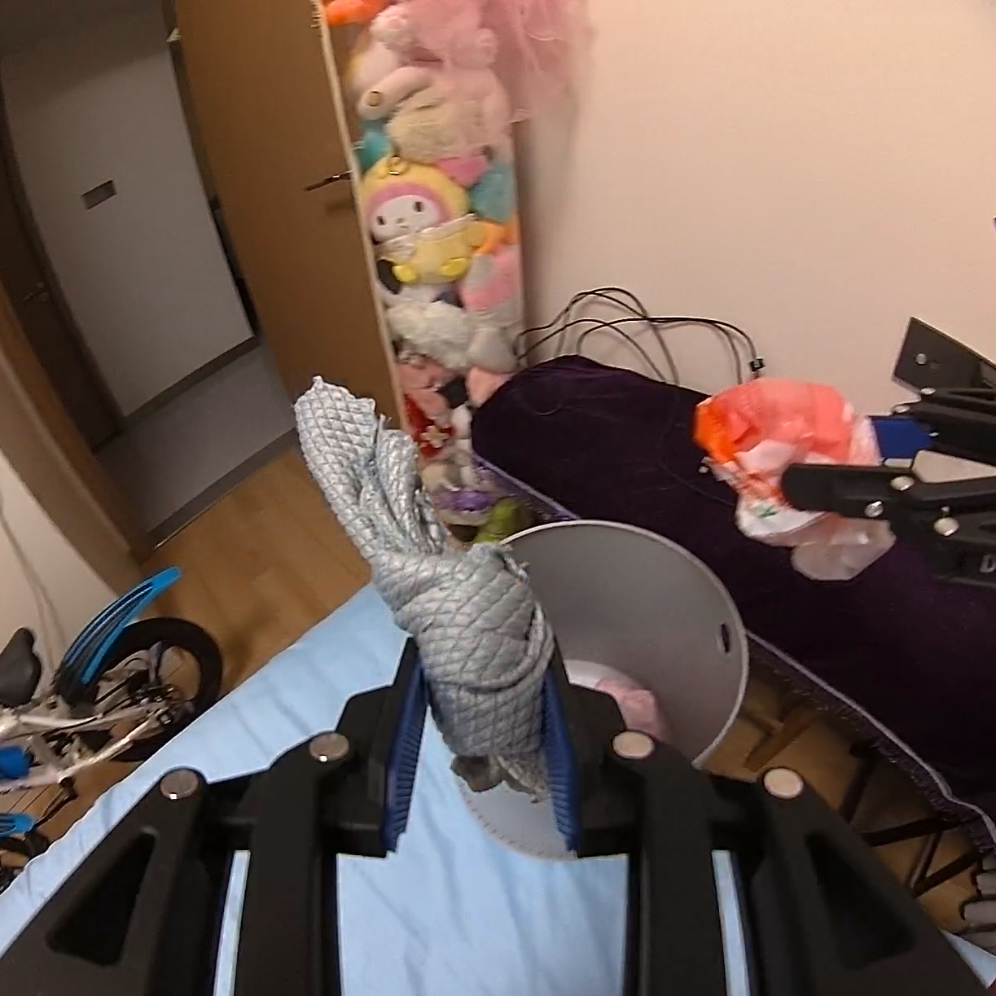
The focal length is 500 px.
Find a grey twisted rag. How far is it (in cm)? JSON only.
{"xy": [471, 612], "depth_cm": 10.6}
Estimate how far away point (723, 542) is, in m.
0.547
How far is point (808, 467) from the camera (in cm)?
15.0
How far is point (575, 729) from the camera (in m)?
0.083
